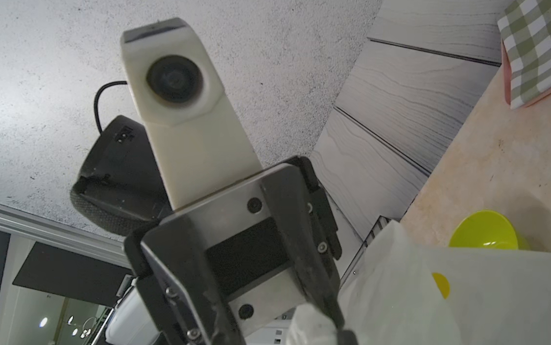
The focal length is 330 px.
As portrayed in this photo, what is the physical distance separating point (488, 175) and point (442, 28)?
25.5cm

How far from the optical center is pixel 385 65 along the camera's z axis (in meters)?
0.562

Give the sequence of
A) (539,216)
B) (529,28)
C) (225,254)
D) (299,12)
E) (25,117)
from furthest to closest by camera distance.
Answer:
(25,117), (299,12), (529,28), (539,216), (225,254)

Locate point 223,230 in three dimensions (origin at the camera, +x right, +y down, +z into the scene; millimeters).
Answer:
(-22, 25, 161)

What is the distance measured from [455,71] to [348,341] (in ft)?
1.946

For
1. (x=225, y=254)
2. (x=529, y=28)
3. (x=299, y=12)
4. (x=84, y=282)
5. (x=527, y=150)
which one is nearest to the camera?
(x=225, y=254)

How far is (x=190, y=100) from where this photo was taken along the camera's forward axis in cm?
15.0

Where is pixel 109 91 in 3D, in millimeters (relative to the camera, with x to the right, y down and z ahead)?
(-277, -133, 627)

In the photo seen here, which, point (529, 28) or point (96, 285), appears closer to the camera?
point (529, 28)

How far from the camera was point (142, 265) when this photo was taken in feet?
0.546

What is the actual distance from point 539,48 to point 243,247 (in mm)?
494

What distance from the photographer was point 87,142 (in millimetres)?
671

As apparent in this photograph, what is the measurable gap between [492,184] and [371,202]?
28.4 centimetres

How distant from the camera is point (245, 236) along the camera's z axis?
16.2cm

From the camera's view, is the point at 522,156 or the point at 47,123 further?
the point at 47,123

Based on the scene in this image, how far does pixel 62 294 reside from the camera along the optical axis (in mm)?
846

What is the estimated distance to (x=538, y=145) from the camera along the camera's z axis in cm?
36.6

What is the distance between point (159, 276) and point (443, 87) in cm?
57.1

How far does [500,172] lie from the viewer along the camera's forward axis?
41.4 cm

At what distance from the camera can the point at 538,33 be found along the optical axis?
1.333 ft

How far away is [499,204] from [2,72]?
79.6cm

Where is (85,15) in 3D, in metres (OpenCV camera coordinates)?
(-0.293, -0.234, 0.578)

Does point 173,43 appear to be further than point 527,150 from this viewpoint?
No
